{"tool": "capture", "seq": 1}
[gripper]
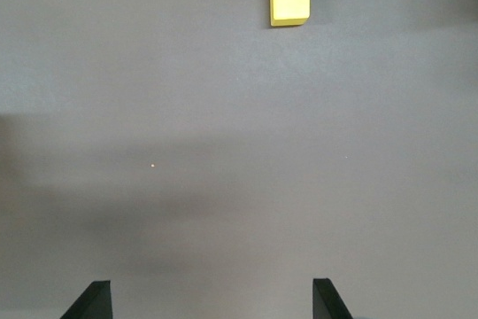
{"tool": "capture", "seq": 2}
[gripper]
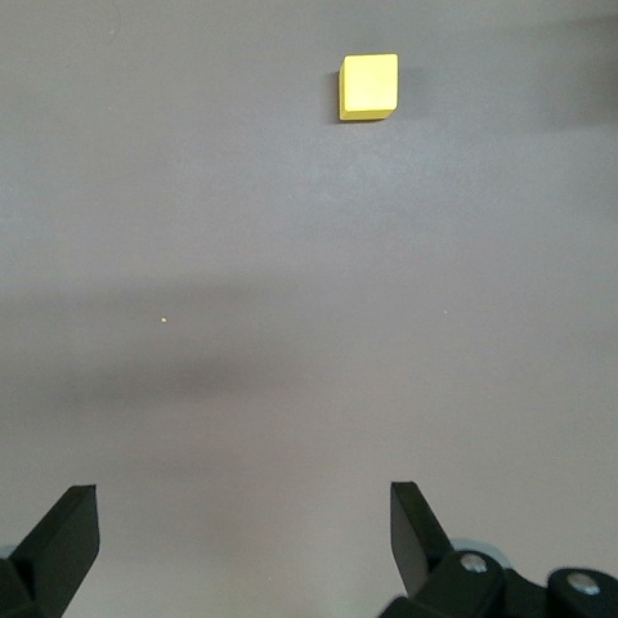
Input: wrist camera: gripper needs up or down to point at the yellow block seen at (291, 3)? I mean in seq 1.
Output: Up, in the camera frame.
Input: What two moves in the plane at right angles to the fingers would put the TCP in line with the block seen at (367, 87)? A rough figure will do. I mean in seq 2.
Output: About 98 millimetres to the right and 233 millimetres up.
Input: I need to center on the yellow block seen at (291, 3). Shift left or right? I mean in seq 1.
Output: Should be right.
